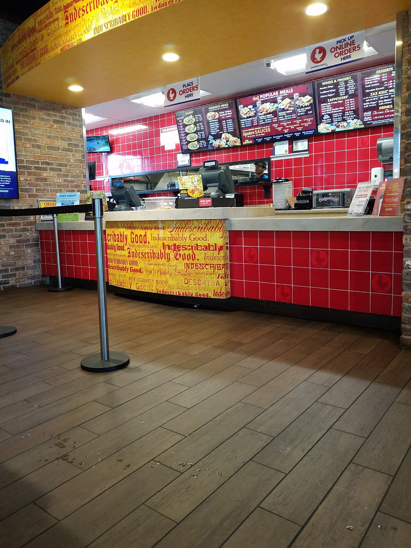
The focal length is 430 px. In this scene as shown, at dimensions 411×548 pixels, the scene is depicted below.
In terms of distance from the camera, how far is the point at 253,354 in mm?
2957

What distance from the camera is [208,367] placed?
273cm

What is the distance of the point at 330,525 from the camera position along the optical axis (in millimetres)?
1331

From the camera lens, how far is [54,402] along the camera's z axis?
89.6 inches

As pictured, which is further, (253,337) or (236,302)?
(236,302)

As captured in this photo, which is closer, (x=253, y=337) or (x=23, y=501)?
(x=23, y=501)

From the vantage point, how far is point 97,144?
9.63m

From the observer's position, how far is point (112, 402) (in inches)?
89.1

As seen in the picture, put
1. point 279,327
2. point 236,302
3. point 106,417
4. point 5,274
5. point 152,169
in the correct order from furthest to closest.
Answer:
point 152,169, point 5,274, point 236,302, point 279,327, point 106,417

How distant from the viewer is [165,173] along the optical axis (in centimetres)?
864

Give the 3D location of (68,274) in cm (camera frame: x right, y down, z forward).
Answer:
(-196, 1, 611)

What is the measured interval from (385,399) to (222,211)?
7.81 ft

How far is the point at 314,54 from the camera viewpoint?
424 centimetres

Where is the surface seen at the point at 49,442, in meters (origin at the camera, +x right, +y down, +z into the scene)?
(-0.69, 0.75, 1.88)

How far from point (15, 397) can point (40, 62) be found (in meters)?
4.02

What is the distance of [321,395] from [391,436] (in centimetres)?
47

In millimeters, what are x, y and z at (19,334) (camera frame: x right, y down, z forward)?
(-1592, 522, 3641)

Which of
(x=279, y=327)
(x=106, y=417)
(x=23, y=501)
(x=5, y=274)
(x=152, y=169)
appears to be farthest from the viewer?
(x=152, y=169)

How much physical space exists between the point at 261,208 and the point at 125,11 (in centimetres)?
223

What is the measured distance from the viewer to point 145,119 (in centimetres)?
891

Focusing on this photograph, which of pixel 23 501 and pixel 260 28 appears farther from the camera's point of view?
pixel 260 28

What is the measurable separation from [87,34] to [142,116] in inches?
189

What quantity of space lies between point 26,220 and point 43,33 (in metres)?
2.54
